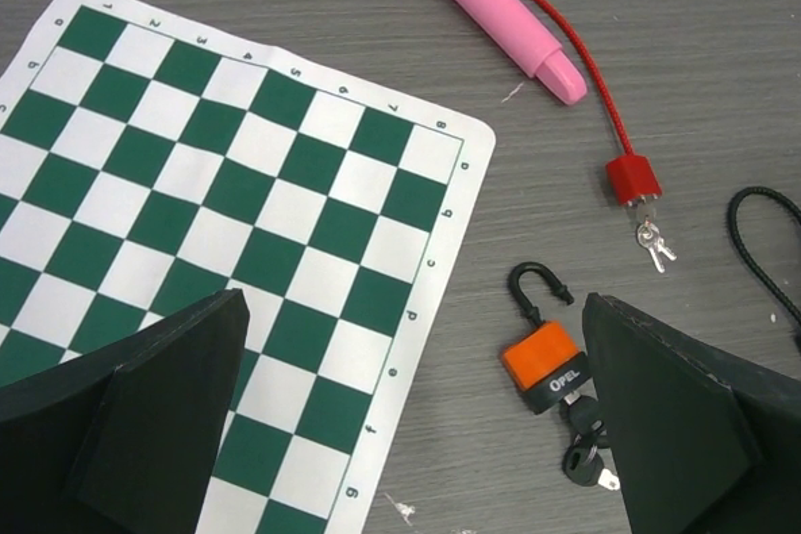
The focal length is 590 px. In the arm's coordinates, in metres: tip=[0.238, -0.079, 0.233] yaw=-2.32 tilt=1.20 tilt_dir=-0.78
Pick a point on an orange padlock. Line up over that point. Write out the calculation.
Orange padlock: pixel (545, 360)
Going straight down, the gripper lands at: (387, 380)
Offset right in the image ≈ 0.095 m
Offset up in the image ≈ 0.011 m
Image right, in the arm's axes = (cos(yaw), sin(yaw)) = (cos(-2.32), sin(-2.32)) = (-0.681, -0.732)
Image up, in the arm's axes = (-sin(yaw), cos(yaw)) = (0.732, -0.681)
Move = offset right · image right + offset up · image up = 0.095 · (-0.681, -0.732) + 0.011 · (0.732, -0.681) = (-0.057, -0.077) m
Goal = tip + move = (0.238, -0.079) + (-0.057, -0.077) = (0.181, -0.156) m
Distance to move = √((-0.057)² + (-0.077)²) = 0.096 m
Lined up already (within 0.02 m)? 0.096 ≥ 0.02, so no
